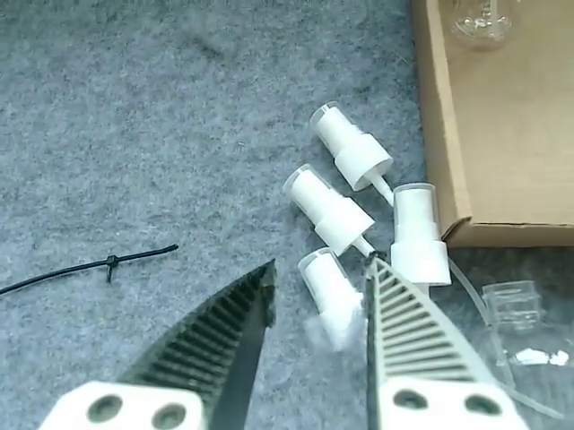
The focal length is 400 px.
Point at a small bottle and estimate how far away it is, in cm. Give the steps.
Pixel: (482, 24)
Opposite edges: (451, 24), (515, 24)
Apparent size = 515 − 451 = 64 px
Actual size ≈ 3.2 cm
Depth = focal length × actual size / apparent size = 400 × 3.2 / 64 = 20.0 cm
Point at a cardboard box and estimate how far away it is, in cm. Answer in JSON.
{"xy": [497, 107], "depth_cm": 19.8}
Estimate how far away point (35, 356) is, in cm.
19.6
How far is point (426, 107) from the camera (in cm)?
18.9
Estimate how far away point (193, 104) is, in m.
0.226
